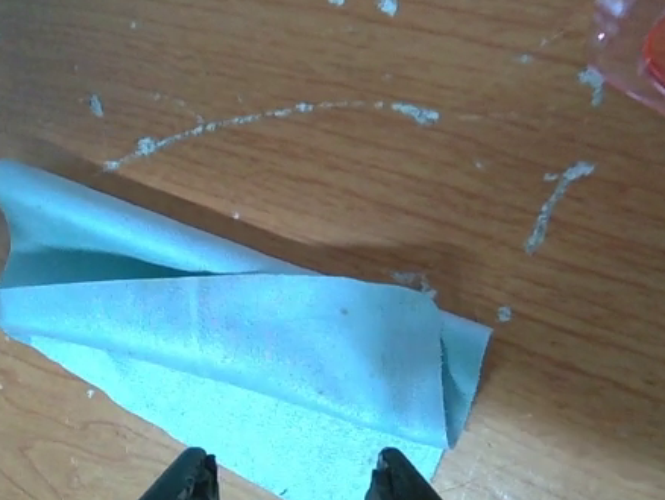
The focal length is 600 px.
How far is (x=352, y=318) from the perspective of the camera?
130 millimetres

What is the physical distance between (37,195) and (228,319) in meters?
0.067

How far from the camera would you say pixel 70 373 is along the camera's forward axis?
0.568 feet

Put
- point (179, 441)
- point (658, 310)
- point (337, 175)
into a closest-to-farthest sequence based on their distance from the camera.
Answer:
point (658, 310)
point (337, 175)
point (179, 441)

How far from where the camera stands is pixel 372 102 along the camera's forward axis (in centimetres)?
13.6

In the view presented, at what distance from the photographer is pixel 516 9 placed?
0.124 metres

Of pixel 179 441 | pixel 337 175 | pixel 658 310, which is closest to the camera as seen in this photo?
pixel 658 310

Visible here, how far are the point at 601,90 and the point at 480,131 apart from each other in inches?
0.92

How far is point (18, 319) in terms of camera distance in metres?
0.154

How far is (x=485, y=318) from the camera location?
13.0 centimetres

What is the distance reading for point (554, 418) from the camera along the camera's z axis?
126 millimetres

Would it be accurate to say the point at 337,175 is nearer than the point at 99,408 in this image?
Yes

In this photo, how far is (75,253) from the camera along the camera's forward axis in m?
0.161

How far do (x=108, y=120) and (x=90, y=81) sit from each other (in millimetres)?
13

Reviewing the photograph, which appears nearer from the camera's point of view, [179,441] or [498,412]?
[498,412]

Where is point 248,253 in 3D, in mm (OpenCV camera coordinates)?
(-21, 1, 143)

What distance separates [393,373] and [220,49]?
0.089 m

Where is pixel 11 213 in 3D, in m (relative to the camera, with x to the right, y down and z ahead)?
(-0.092, -0.011, 0.163)

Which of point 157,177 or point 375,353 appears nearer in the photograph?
point 375,353

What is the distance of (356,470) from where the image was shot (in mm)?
142

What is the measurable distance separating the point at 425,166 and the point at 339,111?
0.94 inches

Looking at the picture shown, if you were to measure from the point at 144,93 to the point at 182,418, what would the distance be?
8.9 centimetres

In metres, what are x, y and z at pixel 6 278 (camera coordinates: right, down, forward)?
(-0.096, 0.008, 0.167)
